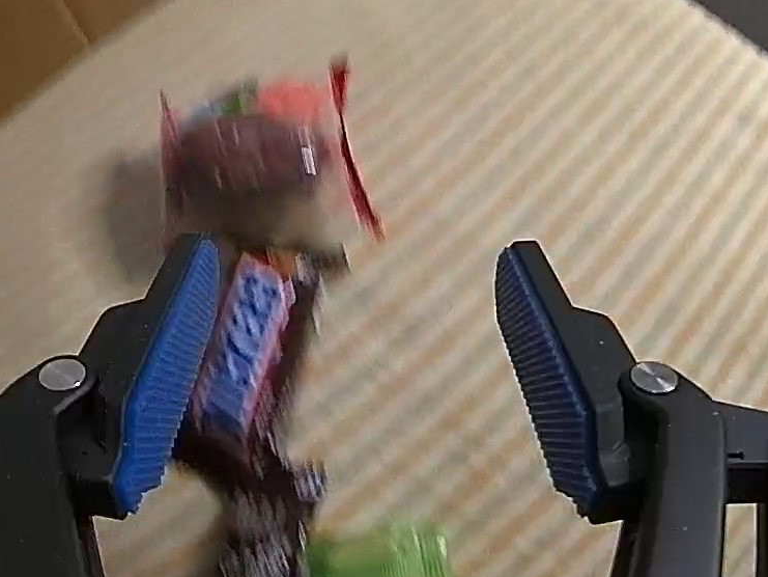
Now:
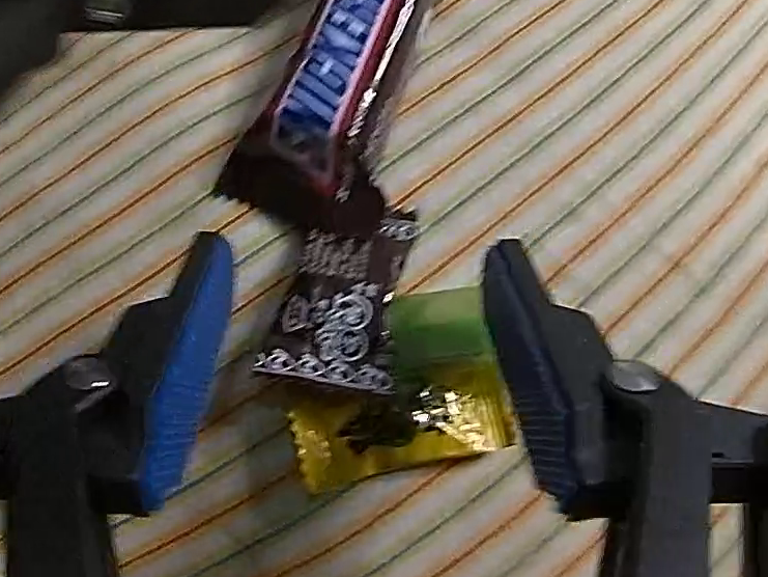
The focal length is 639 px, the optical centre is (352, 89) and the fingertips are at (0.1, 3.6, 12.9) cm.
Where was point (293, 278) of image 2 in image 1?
[225, 538]
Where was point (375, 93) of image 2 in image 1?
[278, 378]
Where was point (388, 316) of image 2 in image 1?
[302, 565]
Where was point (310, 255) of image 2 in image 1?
[236, 514]
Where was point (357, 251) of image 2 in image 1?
[273, 510]
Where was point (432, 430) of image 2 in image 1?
out of view
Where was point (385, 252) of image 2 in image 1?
[296, 513]
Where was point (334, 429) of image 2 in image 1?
out of view
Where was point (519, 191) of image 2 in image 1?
[414, 444]
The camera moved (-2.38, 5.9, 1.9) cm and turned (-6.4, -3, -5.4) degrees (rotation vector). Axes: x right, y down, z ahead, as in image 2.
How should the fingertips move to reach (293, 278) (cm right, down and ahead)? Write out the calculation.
In image 1: (225, 538)
Lens distortion: too large to triangulate
Depth by eye ≈ 13.1 cm
Right of the camera ≈ -1.3 cm
Down from the camera ≈ 4.0 cm
From the fingertips = (right, down, depth) - fingertips = (-1.3, 4.0, 13.1) - (0.1, 3.6, 12.9) = (-1.4, 0.4, 0.2) cm
Is that point where the fingertips would close? yes
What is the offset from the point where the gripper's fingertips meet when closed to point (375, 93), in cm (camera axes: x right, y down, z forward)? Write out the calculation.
In image 1: (278, 378)
Lens distortion: too large to triangulate
Depth by eye ≈ 14.8 cm
Right of the camera = (x - centre x) · depth / focal length = (375 - 352) · 14.8 / 639 = 0.5 cm
Down from the camera = (y - centre y) · depth / focal length = (93 - 89) · 14.8 / 639 = 0.1 cm
From the fingertips = (right, down, depth) - fingertips = (0.5, 0.1, 14.8) - (0.1, 3.6, 12.9) = (0.4, -3.5, 1.9) cm
Is that point where the fingertips would close? no
